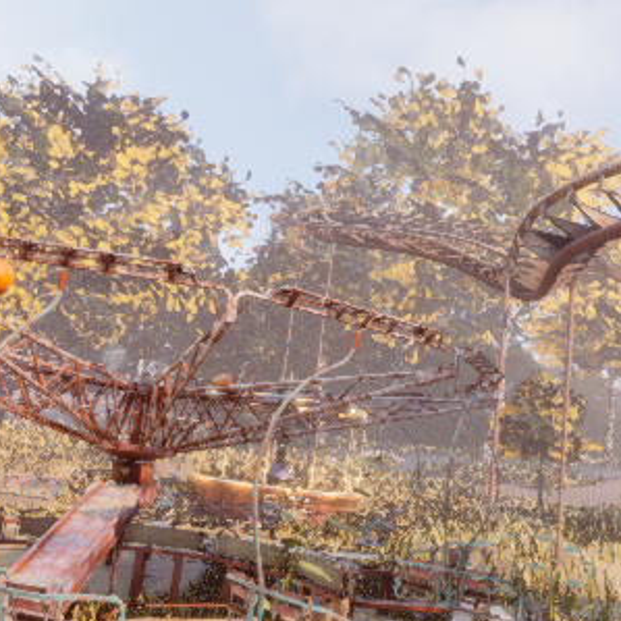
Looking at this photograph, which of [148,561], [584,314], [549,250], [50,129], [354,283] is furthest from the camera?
[354,283]

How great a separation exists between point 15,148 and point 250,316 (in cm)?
3239

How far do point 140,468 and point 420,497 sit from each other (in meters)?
27.9

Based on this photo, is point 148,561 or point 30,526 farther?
point 148,561

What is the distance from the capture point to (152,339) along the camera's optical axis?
264ft

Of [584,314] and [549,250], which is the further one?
[584,314]

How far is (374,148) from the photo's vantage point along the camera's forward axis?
70002 mm

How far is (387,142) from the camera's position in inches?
2836

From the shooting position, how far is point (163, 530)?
12.4 metres

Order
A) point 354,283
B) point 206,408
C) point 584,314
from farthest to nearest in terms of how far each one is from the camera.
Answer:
1. point 354,283
2. point 584,314
3. point 206,408

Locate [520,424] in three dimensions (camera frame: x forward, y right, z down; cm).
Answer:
(3575, 1157, 629)

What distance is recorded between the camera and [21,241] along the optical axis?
5.05 m

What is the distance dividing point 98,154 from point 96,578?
155 feet

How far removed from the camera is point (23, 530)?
38.4ft

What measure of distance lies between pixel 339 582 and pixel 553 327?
53381 mm

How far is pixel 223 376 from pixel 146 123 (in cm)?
4845

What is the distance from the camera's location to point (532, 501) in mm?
39740

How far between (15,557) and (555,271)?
48.7ft

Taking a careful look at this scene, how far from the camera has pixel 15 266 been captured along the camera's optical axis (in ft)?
135

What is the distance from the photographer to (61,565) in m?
6.94

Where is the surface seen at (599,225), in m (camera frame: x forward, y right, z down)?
(15.16, 6.71, -1.95)

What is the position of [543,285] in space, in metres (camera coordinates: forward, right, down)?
(19.26, 6.88, -0.71)

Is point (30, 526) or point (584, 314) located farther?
point (584, 314)
